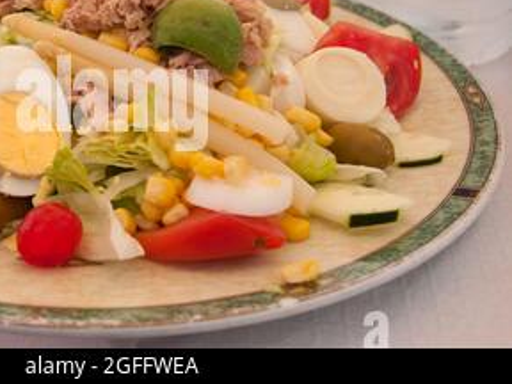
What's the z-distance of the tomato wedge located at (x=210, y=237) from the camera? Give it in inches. 20.5 in
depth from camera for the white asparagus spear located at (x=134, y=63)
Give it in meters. 0.588 m
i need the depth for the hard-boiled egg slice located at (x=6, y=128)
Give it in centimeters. 57.0 cm
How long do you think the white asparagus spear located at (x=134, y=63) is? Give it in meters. 0.121 m
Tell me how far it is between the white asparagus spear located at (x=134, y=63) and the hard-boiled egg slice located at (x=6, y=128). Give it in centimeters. 6.0 cm
